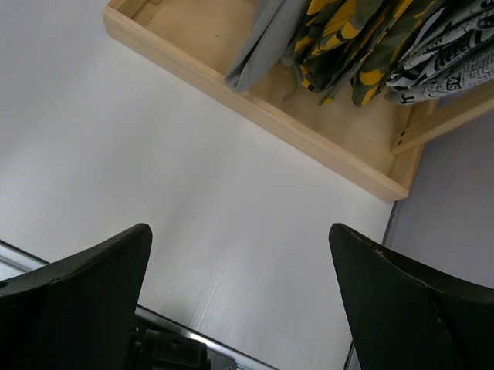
TCP approach offset of the cloth at (276, 17) (centimetres): 26.8
sideways offset of the cloth at (276, 17) from fingertips (centimetres): right by 3.7
